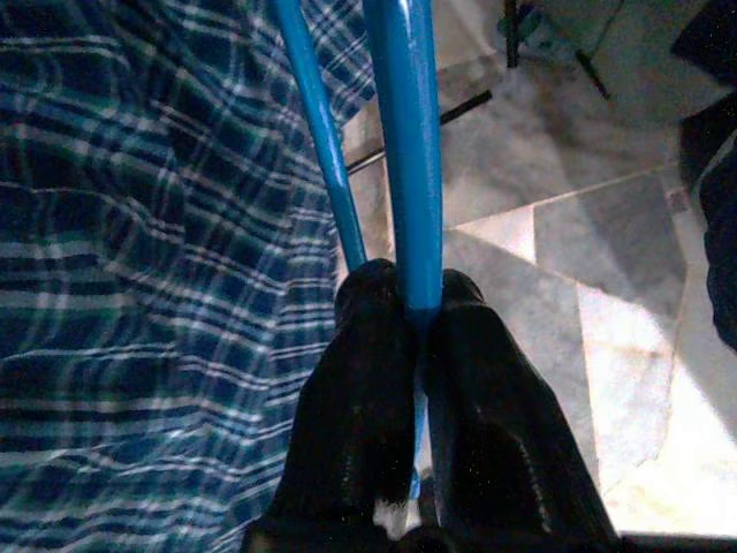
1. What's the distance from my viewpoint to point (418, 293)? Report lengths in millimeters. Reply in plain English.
From the viewpoint of this photo, point (418, 293) is 76 millimeters away.
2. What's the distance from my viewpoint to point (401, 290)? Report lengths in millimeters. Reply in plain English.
From the viewpoint of this photo, point (401, 290) is 78 millimeters away.
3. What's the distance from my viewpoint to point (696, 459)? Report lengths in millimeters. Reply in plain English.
From the viewpoint of this photo, point (696, 459) is 738 millimeters away.
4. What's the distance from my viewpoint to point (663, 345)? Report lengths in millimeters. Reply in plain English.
From the viewpoint of this photo, point (663, 345) is 759 millimeters away.
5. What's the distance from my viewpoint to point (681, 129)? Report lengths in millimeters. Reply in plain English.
From the viewpoint of this photo, point (681, 129) is 816 millimeters away.
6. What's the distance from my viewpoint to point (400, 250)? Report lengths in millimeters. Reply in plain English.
From the viewpoint of this photo, point (400, 250) is 73 millimeters away.
